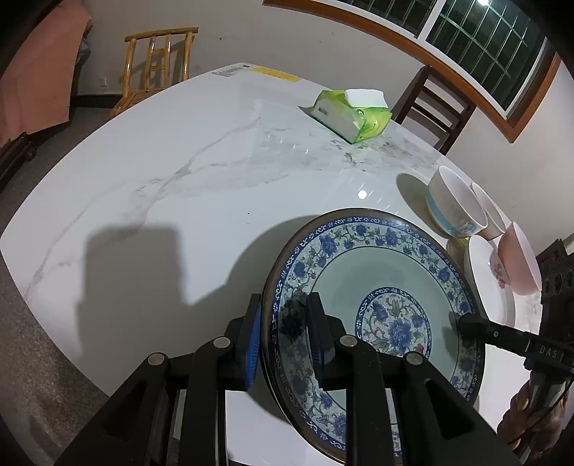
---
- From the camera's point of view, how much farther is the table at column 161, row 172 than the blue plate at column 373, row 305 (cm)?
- 4 centimetres.
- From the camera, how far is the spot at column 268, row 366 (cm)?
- 10 centimetres.
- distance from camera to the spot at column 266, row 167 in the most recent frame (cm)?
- 23 centimetres.
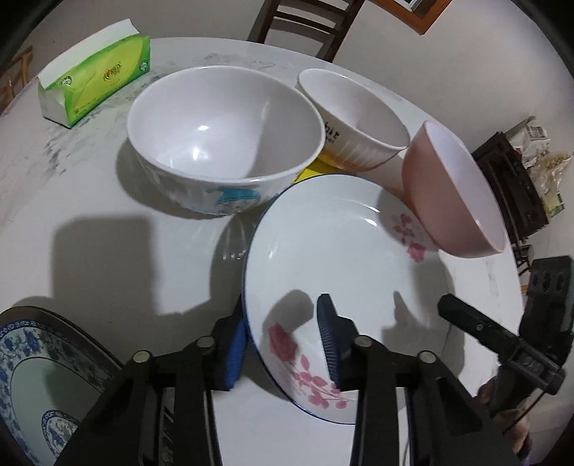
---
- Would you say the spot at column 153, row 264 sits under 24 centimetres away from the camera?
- Yes.
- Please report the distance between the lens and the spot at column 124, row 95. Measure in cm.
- 15 centimetres.
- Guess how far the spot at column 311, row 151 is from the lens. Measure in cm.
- 11 centimetres.
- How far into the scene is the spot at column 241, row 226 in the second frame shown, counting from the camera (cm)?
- 14 centimetres.
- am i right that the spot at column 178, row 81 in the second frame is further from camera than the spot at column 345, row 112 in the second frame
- No.
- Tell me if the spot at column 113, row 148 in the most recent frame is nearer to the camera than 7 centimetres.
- No.
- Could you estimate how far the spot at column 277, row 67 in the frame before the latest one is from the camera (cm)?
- 85 centimetres.
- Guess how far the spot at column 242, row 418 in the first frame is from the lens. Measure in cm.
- 11 centimetres.
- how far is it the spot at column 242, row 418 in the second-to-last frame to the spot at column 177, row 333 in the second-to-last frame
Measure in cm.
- 7 centimetres.
